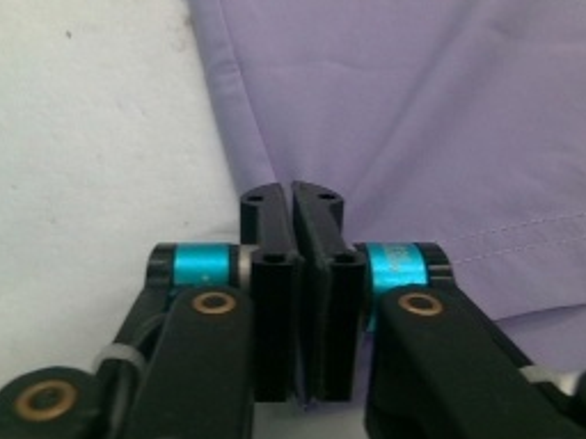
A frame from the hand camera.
Q: How much farther away does the surface at (30, 154) sit than the surface at (257, 419), in inches? Use a full sentence.
A: From the camera, the surface at (30, 154) is more distant than the surface at (257, 419) by 1.0 inches.
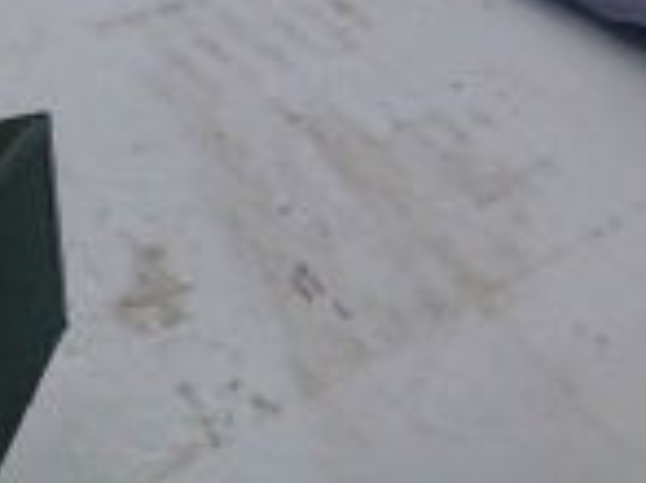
Q: How much farther away does the surface at (54, 46) sit than the surface at (476, 283), in inches? Use a full sentence.
A: From the camera, the surface at (54, 46) is more distant than the surface at (476, 283) by 1.3 inches.
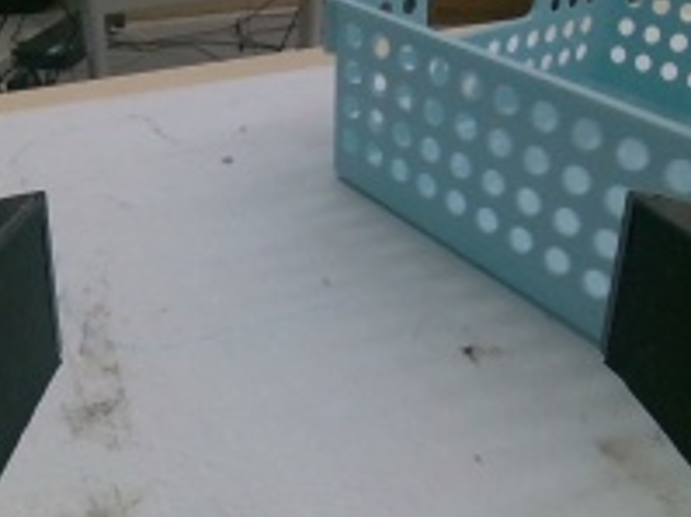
Q: How much farther away does the surface at (574, 64) sit than the surface at (598, 189), in inches? Use a full sentence.
A: From the camera, the surface at (574, 64) is more distant than the surface at (598, 189) by 7.7 inches.
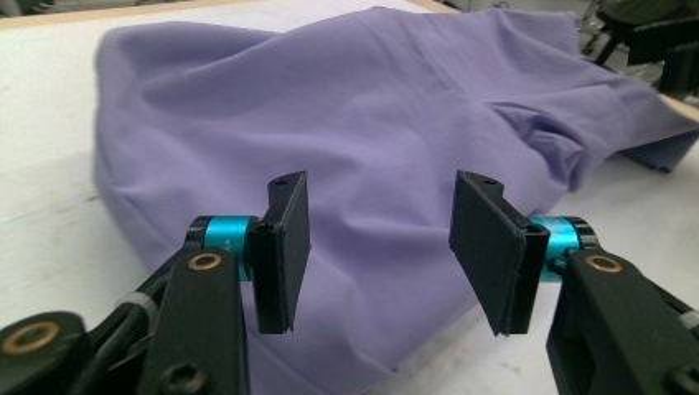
Q: How much farther away does the surface at (261, 27) sit than the surface at (182, 152), in inches? Use a full sentence.
A: From the camera, the surface at (261, 27) is more distant than the surface at (182, 152) by 6.9 inches.
